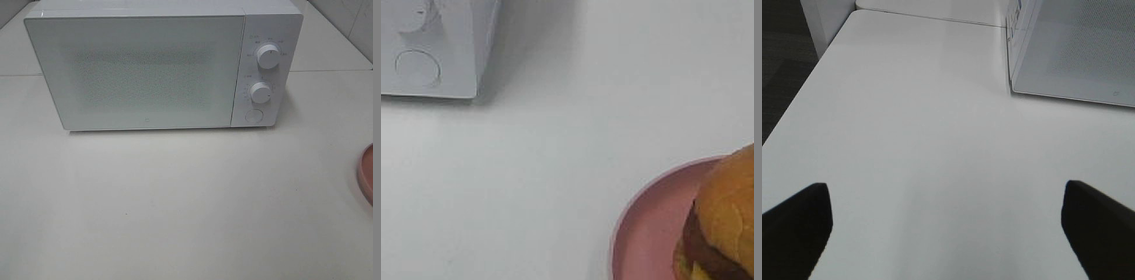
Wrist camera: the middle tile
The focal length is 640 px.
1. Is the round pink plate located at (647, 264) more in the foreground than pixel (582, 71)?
Yes
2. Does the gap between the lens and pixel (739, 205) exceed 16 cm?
Yes
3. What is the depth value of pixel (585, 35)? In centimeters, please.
About 61.3 cm.
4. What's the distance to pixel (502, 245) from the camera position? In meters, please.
0.433 m or so.
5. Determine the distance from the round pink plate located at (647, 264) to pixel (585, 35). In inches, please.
They're about 10.5 in apart.
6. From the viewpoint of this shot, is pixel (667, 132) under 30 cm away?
No
